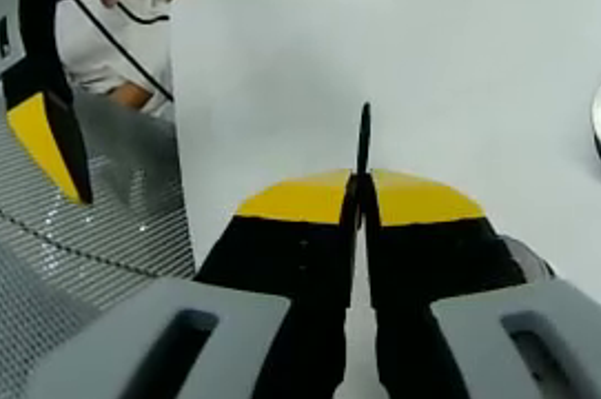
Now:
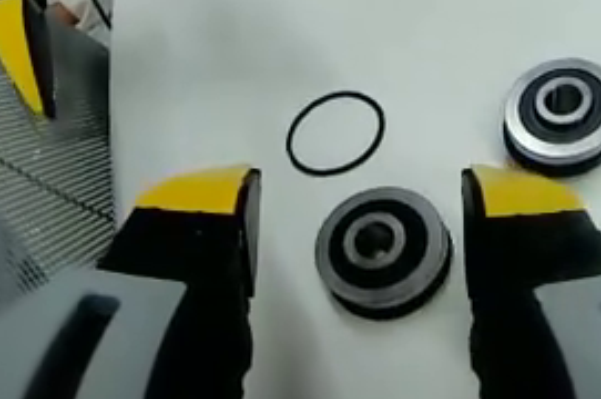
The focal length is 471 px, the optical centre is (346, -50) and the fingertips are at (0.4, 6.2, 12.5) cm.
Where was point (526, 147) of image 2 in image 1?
out of view
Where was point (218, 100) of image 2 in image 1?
[279, 157]
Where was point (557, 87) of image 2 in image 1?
out of view
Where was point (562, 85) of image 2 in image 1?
out of view
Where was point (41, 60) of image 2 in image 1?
[72, 153]
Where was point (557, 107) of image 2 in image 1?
out of view
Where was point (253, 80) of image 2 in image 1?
[305, 127]
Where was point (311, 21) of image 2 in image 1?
[363, 56]
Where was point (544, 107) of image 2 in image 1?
out of view
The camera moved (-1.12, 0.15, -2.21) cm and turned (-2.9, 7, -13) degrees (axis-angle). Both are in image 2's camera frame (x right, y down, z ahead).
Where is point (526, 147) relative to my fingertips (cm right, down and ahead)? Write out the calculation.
Same point in image 1: out of view, so can't triangulate
Estimated depth ≈ 13.4 cm
Right of the camera ≈ 5.8 cm
Down from the camera ≈ 6.3 cm
Offset = (right, down, depth) - fingertips = (5.8, 6.3, 13.4) - (0.4, 6.2, 12.5) = (5.4, 0.1, 0.9) cm
Between the fingers? no
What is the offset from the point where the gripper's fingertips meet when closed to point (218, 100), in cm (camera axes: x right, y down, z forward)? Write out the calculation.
Same point in image 1: (279, 157)
Lens distortion: noticeable, but triangulation still works here
Without the rotation = (279, 157) rotated by (2.9, -7, 13) degrees = (178, 108)
Disparity in x = 178 - 218 = -40 px
Pixels from centre = 178 - 346 = -168 px
Depth = (focal length * move right - pixels from centre * move ahead) / disparity = (471 * (-1.12) - (-168) * (-2.21)) / (-40) = (-527.52 - 371.28) / (-40) = -898.8 / (-40) = 22.5 cm
Right of the camera ≈ -6.5 cm
Down from the camera ≈ 7.6 cm
Offset = (right, down, depth) - fingertips = (-6.5, 7.6, 22.5) - (0.4, 6.2, 12.5) = (-6.9, 1.4, 10.0) cm
Between the fingers? no
